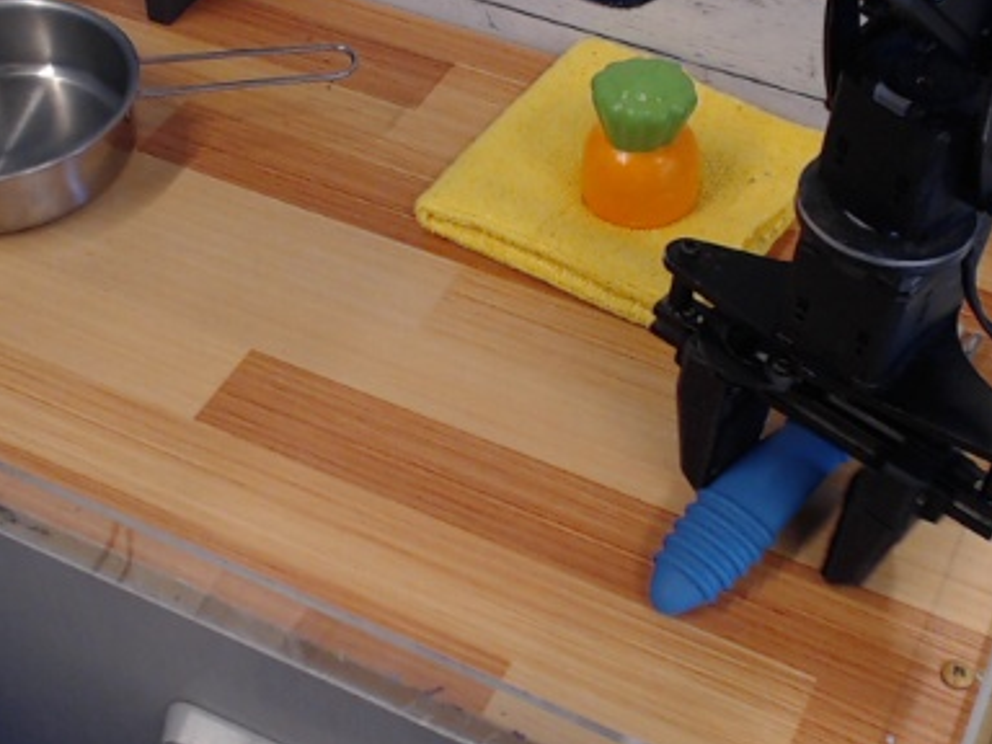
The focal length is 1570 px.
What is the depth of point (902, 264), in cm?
33.5
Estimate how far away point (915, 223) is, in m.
0.331
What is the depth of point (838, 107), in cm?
33.2
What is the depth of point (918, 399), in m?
0.368
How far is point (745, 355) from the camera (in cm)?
40.0
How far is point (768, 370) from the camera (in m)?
0.396
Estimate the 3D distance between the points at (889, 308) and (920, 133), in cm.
4.8
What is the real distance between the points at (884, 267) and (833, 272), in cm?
2.1
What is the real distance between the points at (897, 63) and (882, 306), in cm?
5.6
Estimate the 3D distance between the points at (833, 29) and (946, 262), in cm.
5.6
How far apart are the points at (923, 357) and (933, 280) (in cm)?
2.8
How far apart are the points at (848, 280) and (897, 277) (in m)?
0.017
